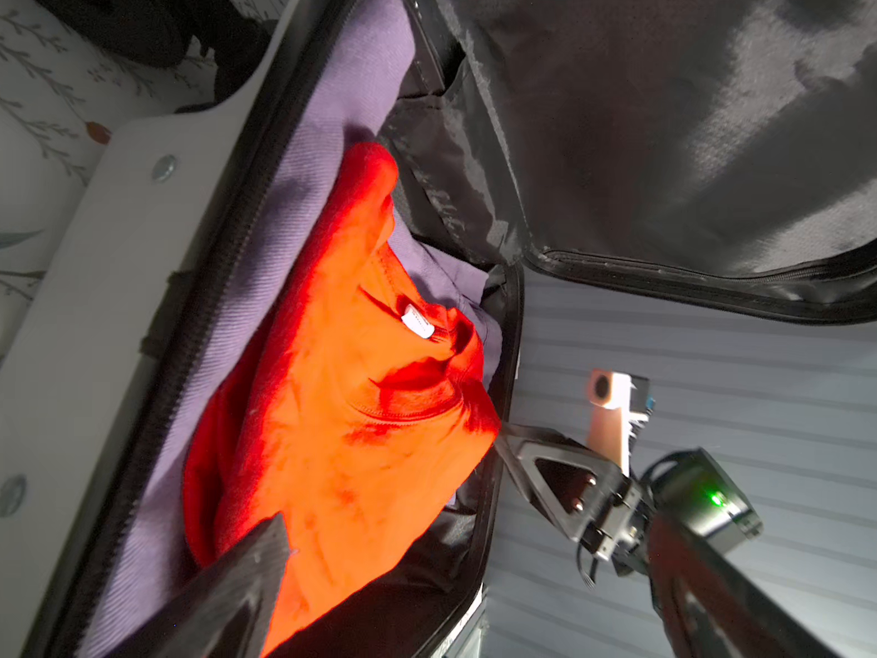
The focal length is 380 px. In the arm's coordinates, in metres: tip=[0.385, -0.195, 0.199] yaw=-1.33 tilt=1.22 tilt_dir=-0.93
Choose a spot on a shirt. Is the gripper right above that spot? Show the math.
Shirt: at (348, 406)
Going straight down, the gripper lands at: (192, 470)
Gap right in the picture ≈ 0.091 m
Gap up in the picture ≈ -0.006 m, ignoring height (the point only appears above the landing spot because of the viewpoint)
Picture right, in the arm's axes = (cos(yaw), sin(yaw)) = (cos(-1.33), sin(-1.33)) = (0.238, -0.971)
Picture up, in the arm's axes = (-sin(yaw), cos(yaw)) = (0.971, 0.238)
Move = gap right · picture right + gap up · picture up = 0.091 · (0.238, -0.971) + (-0.006) · (0.971, 0.238) = (0.016, -0.090) m
New position = tip + move = (0.385, -0.195) + (0.016, -0.090) = (0.401, -0.285) m
Distance to move = √(0.016² + (-0.090)²) = 0.091 m
Lined up (within 0.02 m)? 0.091 ≥ 0.02, so no
